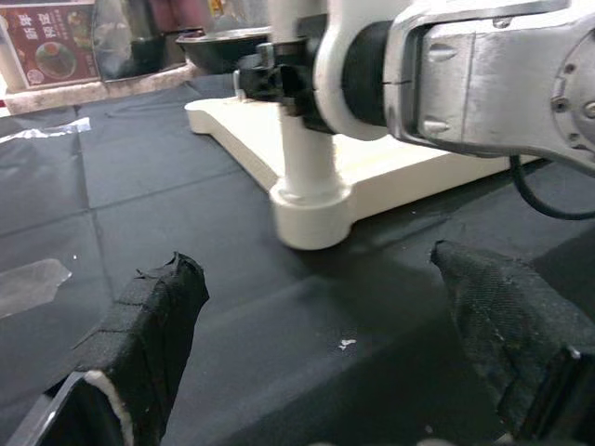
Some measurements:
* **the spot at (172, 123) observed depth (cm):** 58
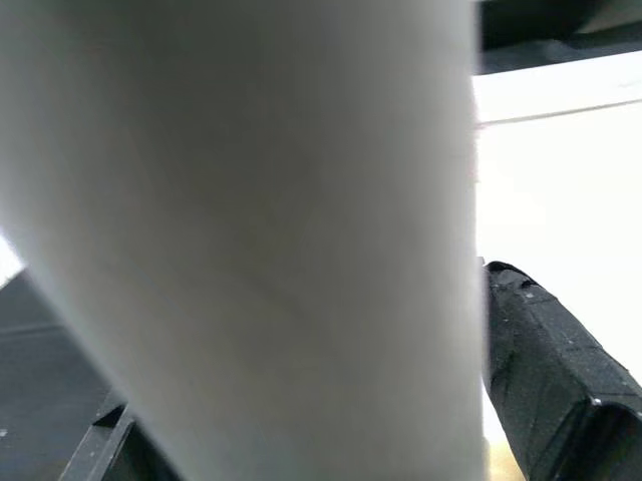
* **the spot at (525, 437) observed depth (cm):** 7
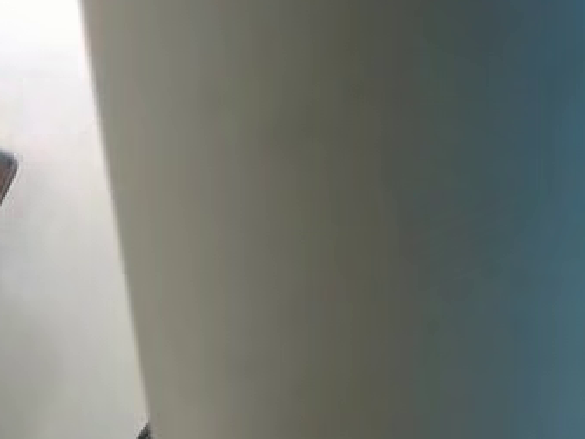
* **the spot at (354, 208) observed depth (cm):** 4
